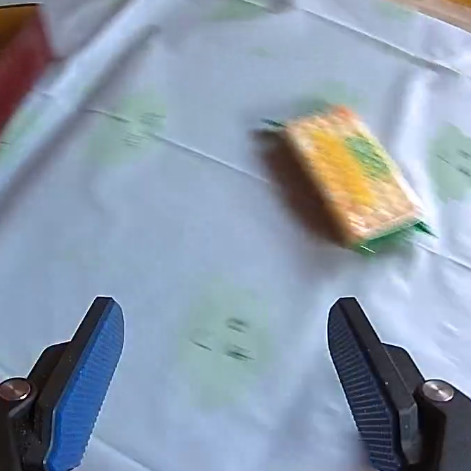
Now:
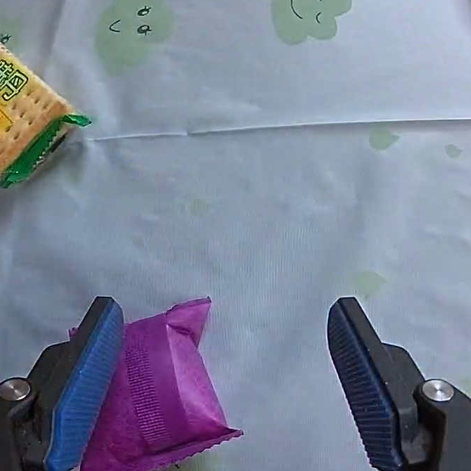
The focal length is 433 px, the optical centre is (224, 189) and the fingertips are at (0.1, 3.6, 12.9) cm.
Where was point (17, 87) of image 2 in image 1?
[377, 170]
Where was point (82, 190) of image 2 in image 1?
[409, 285]
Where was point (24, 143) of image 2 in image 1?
[388, 228]
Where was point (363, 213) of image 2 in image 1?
out of view
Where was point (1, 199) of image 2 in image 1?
[331, 257]
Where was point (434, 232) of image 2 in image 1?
out of view
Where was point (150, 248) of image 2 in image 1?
[446, 351]
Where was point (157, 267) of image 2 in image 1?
[448, 366]
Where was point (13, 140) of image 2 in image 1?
[375, 219]
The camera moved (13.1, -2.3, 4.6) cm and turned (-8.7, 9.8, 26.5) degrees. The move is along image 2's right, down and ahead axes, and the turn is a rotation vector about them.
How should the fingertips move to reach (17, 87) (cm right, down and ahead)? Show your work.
In image 1: (377, 170)
Lens distortion: too large to triangulate
Depth by eye ≈ 19.4 cm
Right of the camera ≈ -10.3 cm
Down from the camera ≈ -5.1 cm
From the fingertips = (right, down, depth) - fingertips = (-10.3, -5.1, 19.4) - (0.1, 3.6, 12.9) = (-10.4, -8.7, 6.5) cm
Between the fingers? no
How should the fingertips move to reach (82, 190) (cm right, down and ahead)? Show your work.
In image 1: (409, 285)
Lens distortion: too large to triangulate
Depth by eye ≈ 18.8 cm
Right of the camera ≈ -6.4 cm
Down from the camera ≈ 0.1 cm
From the fingertips = (right, down, depth) - fingertips = (-6.4, 0.1, 18.8) - (0.1, 3.6, 12.9) = (-6.5, -3.5, 5.9) cm
Between the fingers? no
